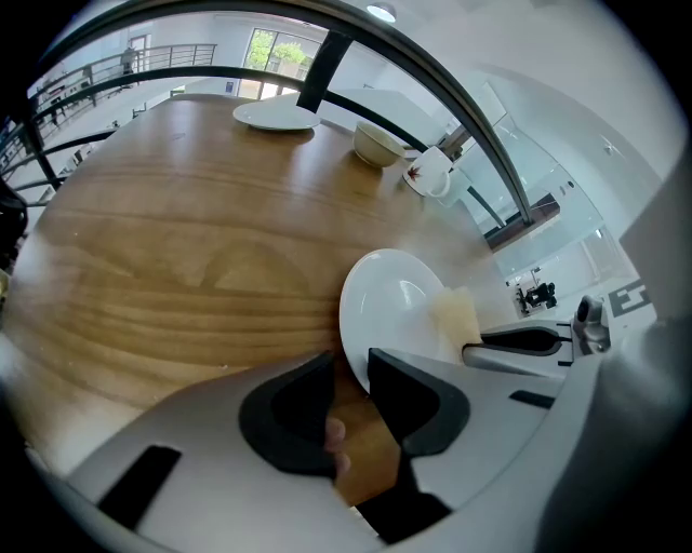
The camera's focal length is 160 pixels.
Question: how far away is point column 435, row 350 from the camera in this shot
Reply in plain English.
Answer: I'd say 149 mm.

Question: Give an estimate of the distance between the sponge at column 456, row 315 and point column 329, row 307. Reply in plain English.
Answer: I'd say 123 mm.

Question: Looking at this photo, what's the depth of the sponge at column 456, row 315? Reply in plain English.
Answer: The sponge at column 456, row 315 sits about 141 mm away.

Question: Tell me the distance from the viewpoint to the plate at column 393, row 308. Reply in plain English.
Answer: 147 mm or so.

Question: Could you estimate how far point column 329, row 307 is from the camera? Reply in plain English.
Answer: Roughly 124 mm from the viewpoint.

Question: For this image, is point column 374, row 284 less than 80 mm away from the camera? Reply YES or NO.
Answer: NO

